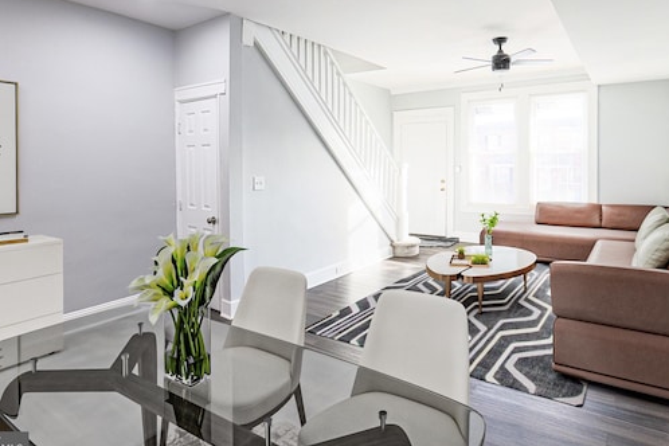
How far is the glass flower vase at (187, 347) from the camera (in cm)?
139.8
